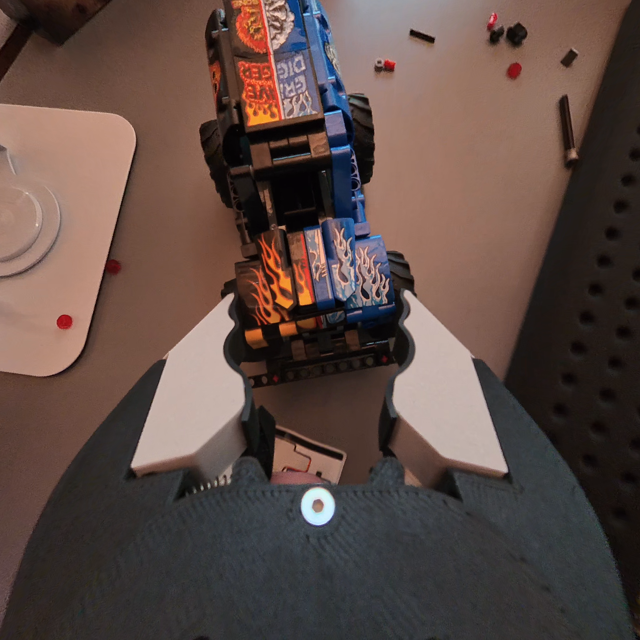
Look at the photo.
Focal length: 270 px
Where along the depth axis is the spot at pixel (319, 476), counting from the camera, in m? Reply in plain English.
The estimated depth of the spot at pixel (319, 476) from the camera is 0.187 m.

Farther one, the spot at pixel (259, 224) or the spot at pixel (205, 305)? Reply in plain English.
Of the spot at pixel (259, 224) and the spot at pixel (205, 305), the one sitting further away is the spot at pixel (205, 305).

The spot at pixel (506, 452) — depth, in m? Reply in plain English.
The spot at pixel (506, 452) lies at roughly 0.062 m from the camera.

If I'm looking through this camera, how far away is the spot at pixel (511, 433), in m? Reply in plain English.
The distance from the camera to the spot at pixel (511, 433) is 0.066 m.

